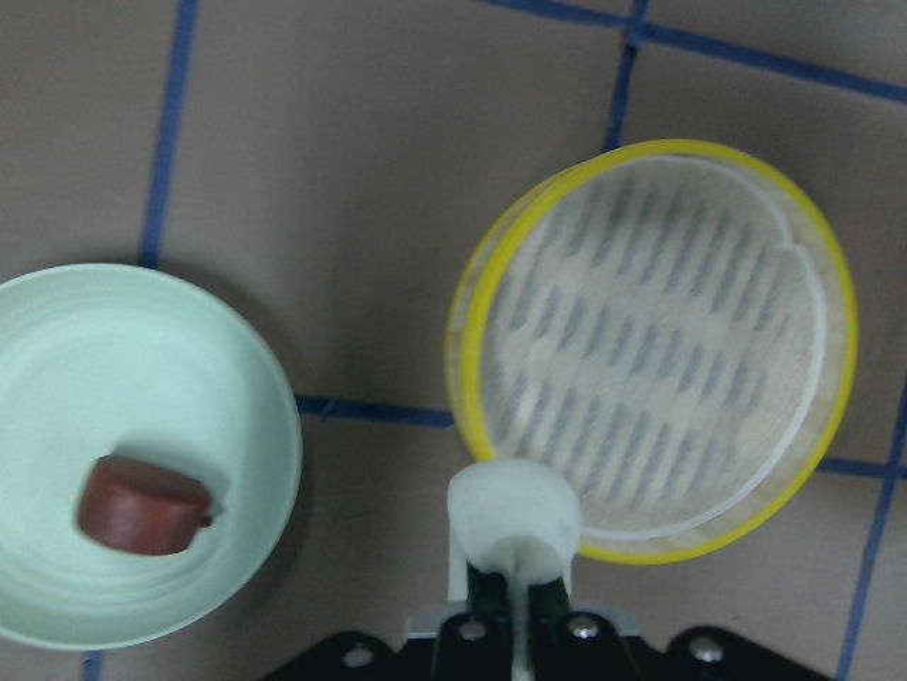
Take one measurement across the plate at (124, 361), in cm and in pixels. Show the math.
Physical size ~ 18.3 cm
Edge pixels: (150, 271), (150, 639)
Size in the image = 639 - 271 = 368 px
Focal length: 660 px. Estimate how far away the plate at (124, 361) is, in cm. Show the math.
Depth = focal length * physical size / size in the image = 660 * 18.3 / 368 = 32.8 cm
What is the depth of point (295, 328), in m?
0.345
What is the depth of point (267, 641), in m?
0.355
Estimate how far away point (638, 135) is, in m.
0.356
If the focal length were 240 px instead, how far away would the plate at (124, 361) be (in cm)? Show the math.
Depth = focal length * physical size / size in the image = 240 * 18.3 / 368 = 11.9 cm
